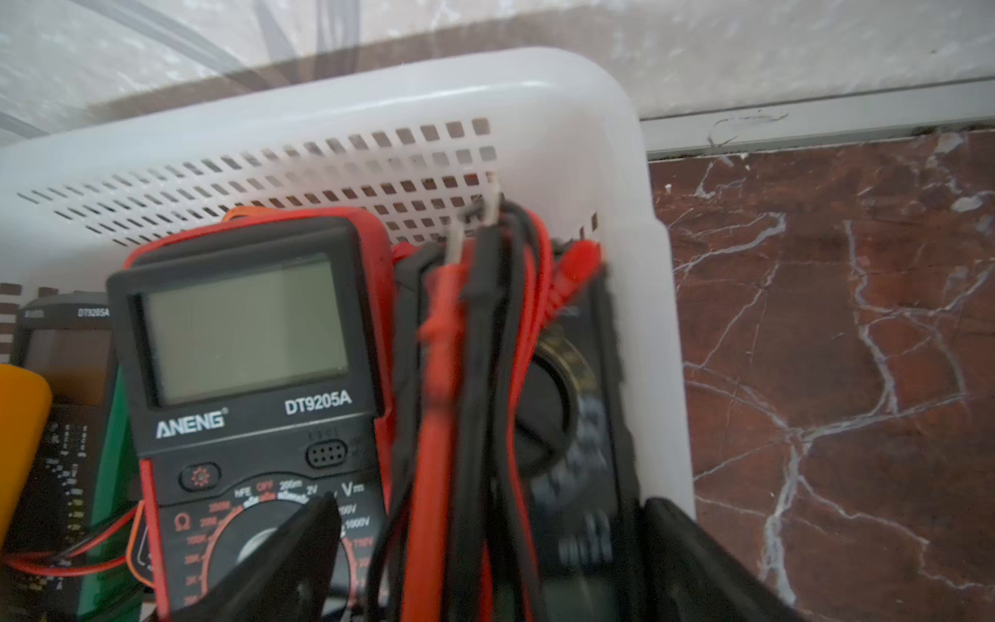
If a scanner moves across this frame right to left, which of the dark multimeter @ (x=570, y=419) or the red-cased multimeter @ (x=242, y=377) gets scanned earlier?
the dark multimeter

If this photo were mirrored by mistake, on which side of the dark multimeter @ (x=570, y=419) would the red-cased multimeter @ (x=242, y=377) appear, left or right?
right

